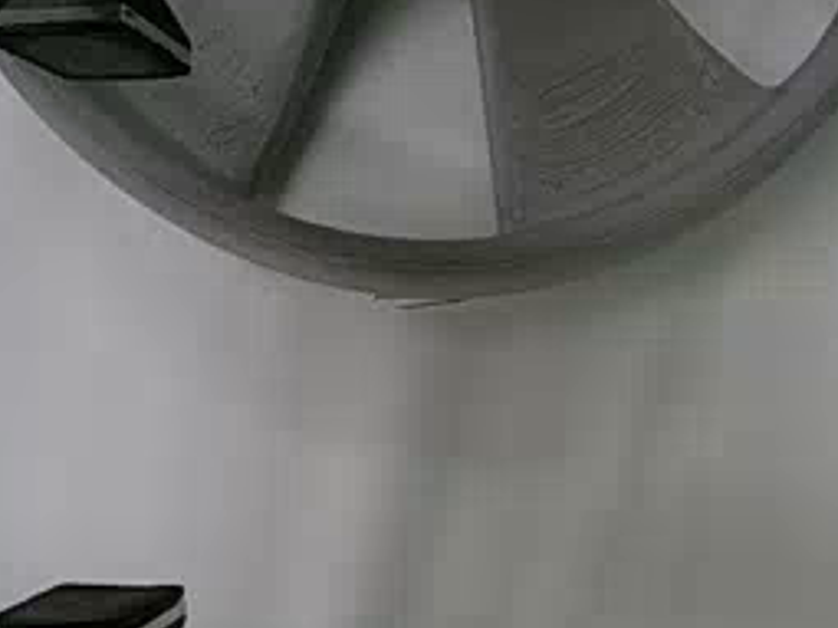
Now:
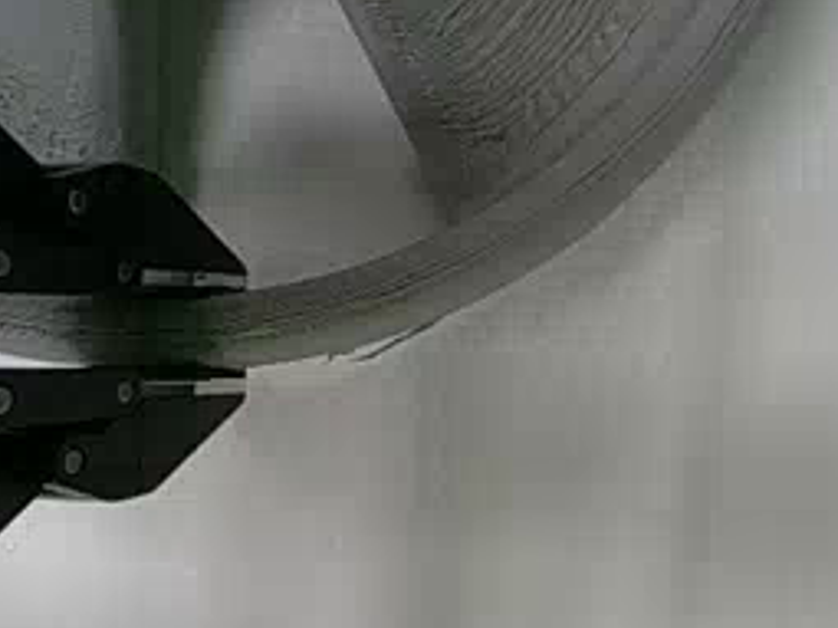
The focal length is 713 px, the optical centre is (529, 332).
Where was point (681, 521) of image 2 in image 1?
[635, 433]
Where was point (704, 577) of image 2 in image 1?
[646, 481]
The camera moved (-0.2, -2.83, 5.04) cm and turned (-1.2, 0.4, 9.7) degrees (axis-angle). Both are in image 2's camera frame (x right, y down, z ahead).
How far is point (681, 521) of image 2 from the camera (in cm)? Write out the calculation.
In image 1: (635, 433)
Lens distortion: small
Without the rotation = (635, 433) rotated by (1.2, -0.4, -9.7) degrees = (644, 399)
Shift in y = 399 - 521 = -122 px
Pixels from centre = 399 - 332 = 67 px
Depth = (focal length * move down - pixels from centre * move ahead) / shift = (713 * (-2.83) - 67 * 5.04) / (-122) = (-2017.79 - 337.68) / (-122) = -2355.47 / (-122) = 19.3 cm
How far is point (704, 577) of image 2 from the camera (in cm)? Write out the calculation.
In image 1: (646, 481)
Lens distortion: small
Without the rotation = (646, 481) rotated by (1.2, -0.4, -9.7) degrees = (663, 444)
Shift in y = 444 - 577 = -133 px
Pixels from centre = 444 - 332 = 112 px
Depth = (focal length * move down - pixels from centre * move ahead) / shift = (713 * (-2.83) - 112 * 5.04) / (-133) = (-2017.79 - 564.48) / (-133) = -2582.27 / (-133) = 19.4 cm
